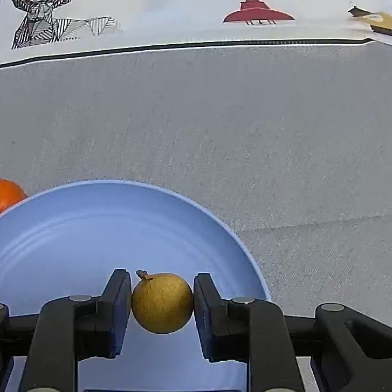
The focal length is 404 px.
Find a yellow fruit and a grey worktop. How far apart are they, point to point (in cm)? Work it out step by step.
Yellow fruit: pixel (163, 303), depth ~ 12.4 cm
Grey worktop: pixel (329, 149), depth ~ 30.6 cm
Offset in the image plane ~ 15.0 cm
Depth offset = 30.6 - 12.4 = 18.2 cm
Distance = sqrt(offset in the image plane**2 + depth offset**2) = sqrt(15.0**2 + 18.2**2) = 23.6 cm
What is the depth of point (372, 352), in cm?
7.5
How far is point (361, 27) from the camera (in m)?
0.388
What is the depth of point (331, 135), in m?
0.315
